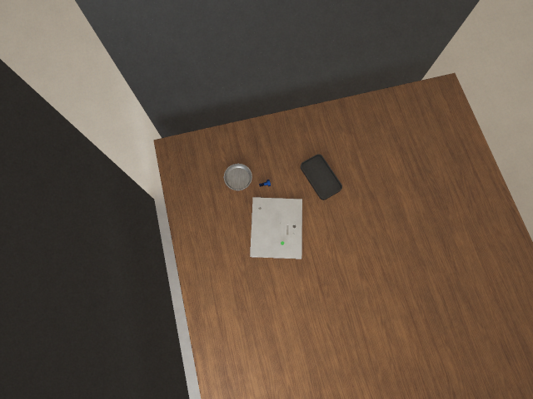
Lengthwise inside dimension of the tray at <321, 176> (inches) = 5.5 inches
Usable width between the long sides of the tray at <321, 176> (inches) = 3.1 inches
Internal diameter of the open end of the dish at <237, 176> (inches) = 3.4 inches
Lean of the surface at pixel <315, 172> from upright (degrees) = 90 degrees
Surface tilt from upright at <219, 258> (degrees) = 90 degrees
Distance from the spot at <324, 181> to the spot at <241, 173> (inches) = 10.9 inches
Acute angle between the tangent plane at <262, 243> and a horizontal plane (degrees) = 0 degrees
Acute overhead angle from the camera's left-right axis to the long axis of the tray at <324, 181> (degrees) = 60 degrees
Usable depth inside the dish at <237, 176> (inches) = 0.6 inches
